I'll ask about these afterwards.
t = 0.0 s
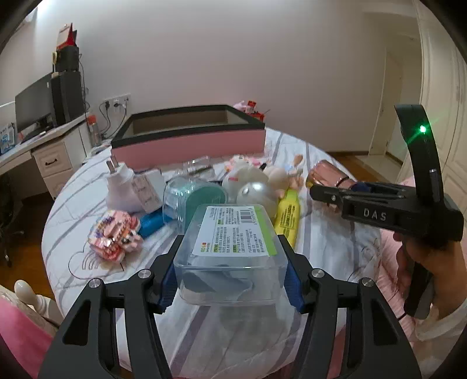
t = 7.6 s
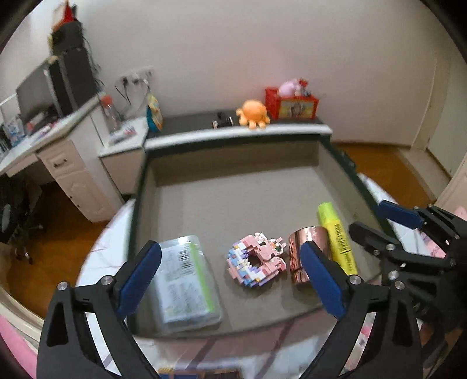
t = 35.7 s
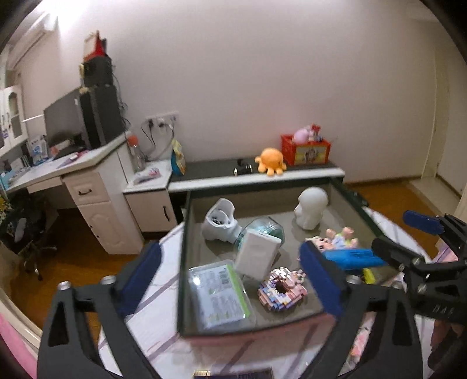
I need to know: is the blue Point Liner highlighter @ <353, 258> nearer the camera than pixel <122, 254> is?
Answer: Yes.
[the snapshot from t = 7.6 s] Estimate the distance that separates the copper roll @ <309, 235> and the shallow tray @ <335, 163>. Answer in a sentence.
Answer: I'd say 0.134 m.
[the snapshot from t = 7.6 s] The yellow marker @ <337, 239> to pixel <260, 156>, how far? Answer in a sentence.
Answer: The distance is about 0.160 m.
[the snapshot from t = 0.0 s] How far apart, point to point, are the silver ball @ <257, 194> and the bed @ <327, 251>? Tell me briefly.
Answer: Close to 0.092 m.
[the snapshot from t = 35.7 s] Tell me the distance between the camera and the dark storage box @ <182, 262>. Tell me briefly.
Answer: About 0.187 m from the camera.
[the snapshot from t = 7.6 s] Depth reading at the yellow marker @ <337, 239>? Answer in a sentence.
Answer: I'd estimate 0.175 m.
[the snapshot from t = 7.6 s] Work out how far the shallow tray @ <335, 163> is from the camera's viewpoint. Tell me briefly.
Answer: 0.230 m, roughly.
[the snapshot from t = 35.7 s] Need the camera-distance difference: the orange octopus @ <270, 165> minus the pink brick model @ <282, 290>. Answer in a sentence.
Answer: Depth difference is 0.880 m.
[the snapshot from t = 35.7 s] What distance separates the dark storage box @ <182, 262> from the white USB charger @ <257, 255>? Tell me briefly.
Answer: Best guess: 0.083 m.
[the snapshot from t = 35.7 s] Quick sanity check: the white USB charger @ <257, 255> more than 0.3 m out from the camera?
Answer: No.
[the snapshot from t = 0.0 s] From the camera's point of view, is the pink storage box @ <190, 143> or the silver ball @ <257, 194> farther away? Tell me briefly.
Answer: Probably the pink storage box.
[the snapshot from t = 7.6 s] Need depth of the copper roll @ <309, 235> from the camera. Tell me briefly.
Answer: Approximately 0.161 m.
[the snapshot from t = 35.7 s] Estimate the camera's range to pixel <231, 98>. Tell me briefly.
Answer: Somewhere near 1.083 m.
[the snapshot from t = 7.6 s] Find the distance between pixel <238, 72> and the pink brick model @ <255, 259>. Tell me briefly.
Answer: Approximately 1.156 m.
